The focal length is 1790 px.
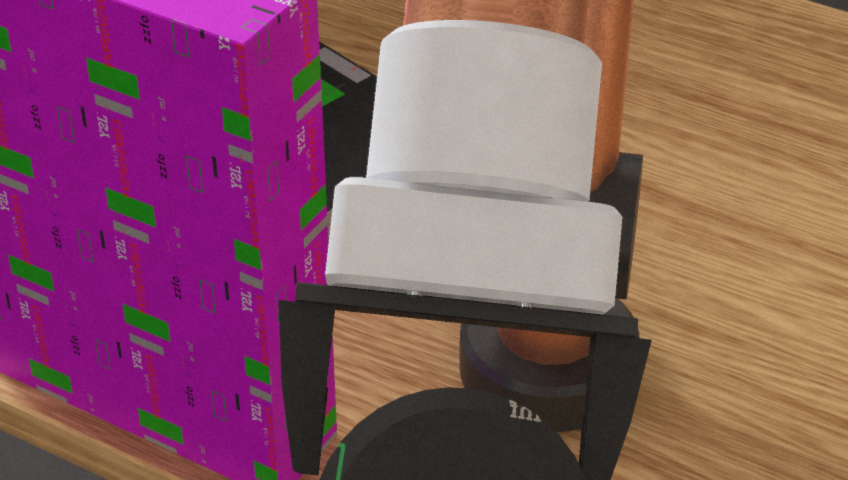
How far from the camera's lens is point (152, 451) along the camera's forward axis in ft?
3.21

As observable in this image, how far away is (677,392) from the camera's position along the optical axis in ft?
3.32

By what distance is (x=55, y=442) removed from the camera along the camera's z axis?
100.7cm

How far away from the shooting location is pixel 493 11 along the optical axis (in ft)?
1.82

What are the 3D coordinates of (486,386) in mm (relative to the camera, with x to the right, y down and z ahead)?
(34, 80, 983)

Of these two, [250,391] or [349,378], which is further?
[349,378]

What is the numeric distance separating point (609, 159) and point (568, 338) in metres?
0.11

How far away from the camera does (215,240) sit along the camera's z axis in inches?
33.50

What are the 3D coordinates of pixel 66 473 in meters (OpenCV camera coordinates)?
(-0.359, 0.234, 1.801)

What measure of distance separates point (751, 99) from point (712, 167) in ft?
0.28

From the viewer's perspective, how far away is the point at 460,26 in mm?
549

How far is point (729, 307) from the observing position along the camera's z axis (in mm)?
1068

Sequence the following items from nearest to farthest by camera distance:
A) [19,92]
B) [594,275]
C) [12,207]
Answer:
1. [594,275]
2. [19,92]
3. [12,207]

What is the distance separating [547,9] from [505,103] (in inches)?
1.43

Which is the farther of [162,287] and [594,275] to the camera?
[162,287]

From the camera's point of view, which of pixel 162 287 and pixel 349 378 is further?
pixel 349 378

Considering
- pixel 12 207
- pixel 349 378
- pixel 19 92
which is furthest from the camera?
pixel 349 378

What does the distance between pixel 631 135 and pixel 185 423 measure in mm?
397

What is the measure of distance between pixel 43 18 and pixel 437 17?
1.048 ft

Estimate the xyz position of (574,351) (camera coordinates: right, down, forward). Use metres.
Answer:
(0.082, 0.061, 0.977)

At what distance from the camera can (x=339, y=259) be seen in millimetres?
549

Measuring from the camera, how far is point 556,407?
972mm

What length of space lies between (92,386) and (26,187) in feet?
0.43
